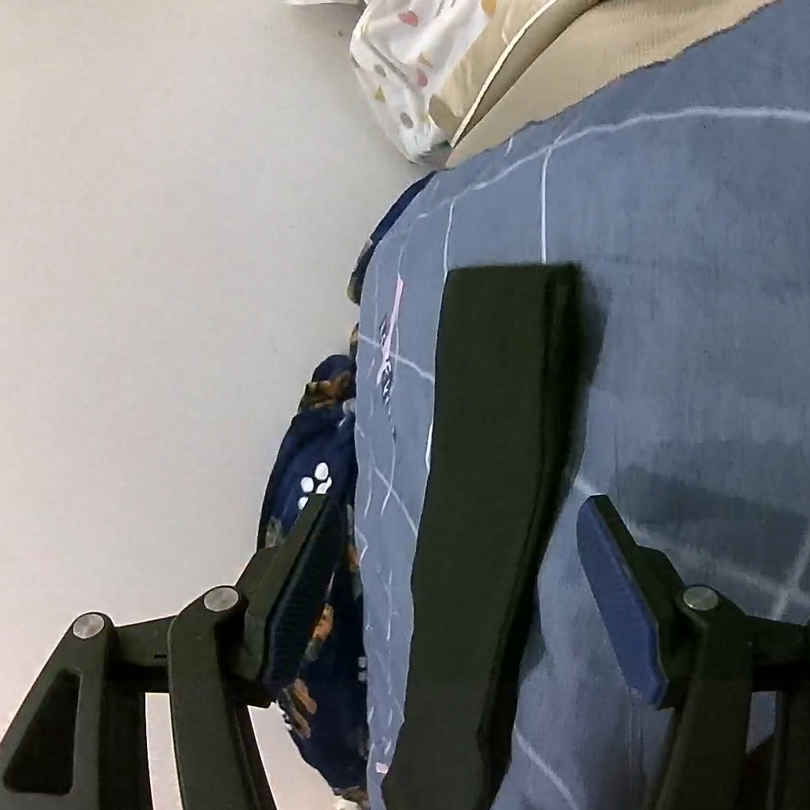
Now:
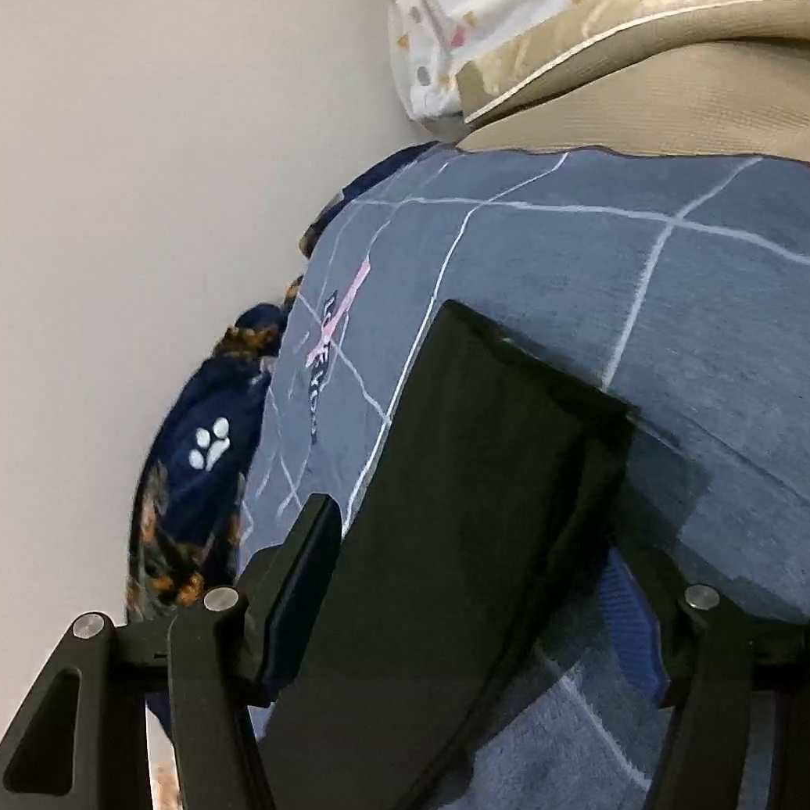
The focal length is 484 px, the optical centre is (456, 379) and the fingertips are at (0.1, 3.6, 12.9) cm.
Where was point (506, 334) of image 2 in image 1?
[488, 271]
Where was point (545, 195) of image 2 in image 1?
[496, 172]
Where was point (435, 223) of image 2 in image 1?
[436, 224]
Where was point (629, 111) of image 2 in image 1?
[550, 85]
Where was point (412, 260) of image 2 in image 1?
[427, 257]
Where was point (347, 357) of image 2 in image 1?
[404, 357]
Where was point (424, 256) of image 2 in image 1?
[434, 250]
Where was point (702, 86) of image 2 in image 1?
[597, 43]
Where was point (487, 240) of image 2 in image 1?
[466, 219]
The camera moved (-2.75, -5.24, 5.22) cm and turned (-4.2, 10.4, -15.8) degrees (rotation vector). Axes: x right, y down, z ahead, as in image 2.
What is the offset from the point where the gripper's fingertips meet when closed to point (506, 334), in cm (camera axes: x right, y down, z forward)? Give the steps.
In image 1: (488, 271)
Lens distortion: small
Corrected for the turn = (488, 271) rotated by (4.2, -10.4, 15.8) degrees = (434, 235)
Disparity in y = 235 − 334 = -99 px
Pixels from centre = 235 − 379 = -144 px
Depth = (focal length × move down − pixels from centre × move ahead) ÷ disparity = (484 × (-5.24) − (-144) × 5.22) ÷ (-99) = (-2536.16 − (-751.68)) ÷ (-99) = -1784.48 ÷ (-99) = 18.0 cm
Right of the camera = (x − centre x) × depth ÷ focal length = (506 − 456) × 18.0 ÷ 484 = 1.9 cm
Down from the camera = (y − centre y) × depth ÷ focal length = (334 − 379) × 18.0 ÷ 484 = -1.7 cm
From the fingertips = (right, down, depth) − fingertips = (1.9, -1.7, 18.0) − (0.1, 3.6, 12.9) = (1.8, -5.3, 5.1) cm
Is that point where the fingertips would close? no
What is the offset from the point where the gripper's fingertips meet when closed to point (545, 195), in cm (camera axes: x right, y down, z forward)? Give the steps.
In image 1: (496, 172)
Lens distortion: small
Corrected for the turn = (496, 172) rotated by (4.2, -10.4, 15.8) degrees = (470, 138)
Disparity in x = 470 − 545 = -75 px
Pixels from centre = 470 − 456 = 14 px
Depth = (focal length × move right − pixels from centre × move ahead) ÷ disparity = (484 × (-2.75) − 14 × 5.22) ÷ (-75) = (-1331 − 73.08) ÷ (-75) = -1404.08 ÷ (-75) = 18.7 cm
Right of the camera ≈ 3.7 cm
Down from the camera ≈ -7.6 cm
From the fingertips = (right, down, depth) − fingertips = (3.7, -7.6, 18.7) − (0.1, 3.6, 12.9) = (3.6, -11.2, 5.8) cm
Is that point where the fingertips would close? no
